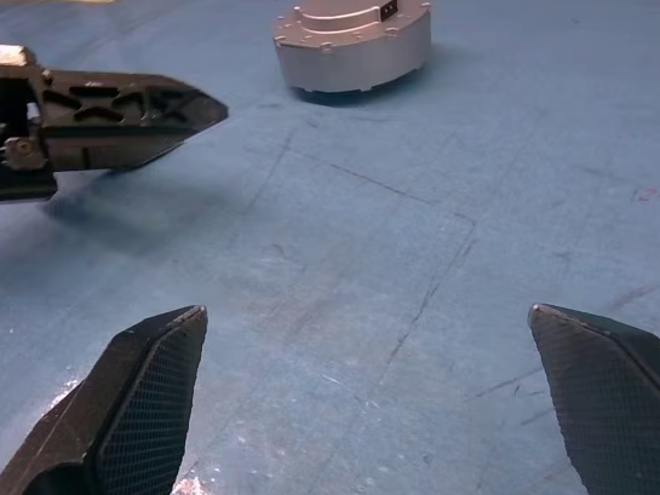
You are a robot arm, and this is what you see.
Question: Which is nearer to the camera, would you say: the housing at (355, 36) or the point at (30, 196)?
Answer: The point at (30, 196).

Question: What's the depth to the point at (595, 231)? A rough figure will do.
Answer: 0.18 meters.

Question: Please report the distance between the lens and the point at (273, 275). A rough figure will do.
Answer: 0.19 meters.

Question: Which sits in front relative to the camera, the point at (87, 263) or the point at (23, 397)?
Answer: The point at (23, 397).

